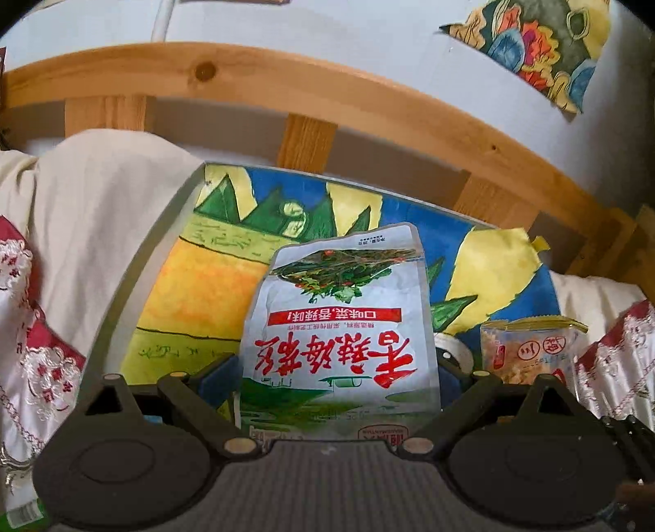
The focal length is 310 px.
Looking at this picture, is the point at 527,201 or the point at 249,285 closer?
the point at 249,285

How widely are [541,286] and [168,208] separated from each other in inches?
13.61

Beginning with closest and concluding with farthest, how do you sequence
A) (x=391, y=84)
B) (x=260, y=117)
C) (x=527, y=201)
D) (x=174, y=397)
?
(x=174, y=397)
(x=391, y=84)
(x=260, y=117)
(x=527, y=201)

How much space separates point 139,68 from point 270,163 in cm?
16.8

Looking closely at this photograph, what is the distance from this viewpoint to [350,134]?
25.3cm

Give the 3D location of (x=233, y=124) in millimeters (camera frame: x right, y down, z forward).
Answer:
(-89, -147, 242)

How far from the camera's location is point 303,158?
0.261 m

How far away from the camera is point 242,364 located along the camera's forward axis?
0.416ft

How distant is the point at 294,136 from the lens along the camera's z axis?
0.247 m

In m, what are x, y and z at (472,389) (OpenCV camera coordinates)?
(0.045, 0.033, 0.084)

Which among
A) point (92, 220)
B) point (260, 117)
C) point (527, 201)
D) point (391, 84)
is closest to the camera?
point (92, 220)

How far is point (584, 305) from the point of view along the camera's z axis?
25.2cm

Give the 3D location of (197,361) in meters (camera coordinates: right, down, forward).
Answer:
(-0.086, 0.051, 0.182)

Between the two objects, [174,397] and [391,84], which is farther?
[391,84]

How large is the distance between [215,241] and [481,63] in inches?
13.55

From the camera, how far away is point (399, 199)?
273 mm

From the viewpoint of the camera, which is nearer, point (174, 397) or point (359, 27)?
point (174, 397)

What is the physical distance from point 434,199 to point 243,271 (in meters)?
0.205

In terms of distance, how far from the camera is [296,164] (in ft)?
0.869

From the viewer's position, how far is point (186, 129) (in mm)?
240

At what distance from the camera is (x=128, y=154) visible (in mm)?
210

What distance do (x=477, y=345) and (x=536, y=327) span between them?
72mm

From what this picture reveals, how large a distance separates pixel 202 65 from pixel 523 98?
360 millimetres
